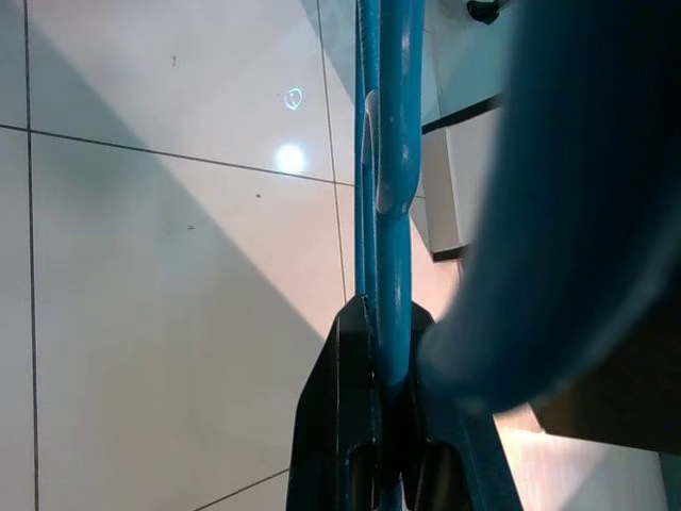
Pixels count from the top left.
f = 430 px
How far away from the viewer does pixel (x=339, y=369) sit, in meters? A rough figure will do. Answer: 0.07 meters
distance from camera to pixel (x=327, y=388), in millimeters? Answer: 70 millimeters
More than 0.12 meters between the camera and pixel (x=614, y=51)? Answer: no
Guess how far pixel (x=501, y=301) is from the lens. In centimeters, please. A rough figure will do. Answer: 7 centimeters
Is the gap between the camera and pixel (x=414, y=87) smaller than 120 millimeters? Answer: yes
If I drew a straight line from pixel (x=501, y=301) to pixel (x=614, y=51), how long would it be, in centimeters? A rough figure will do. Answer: 4 centimeters
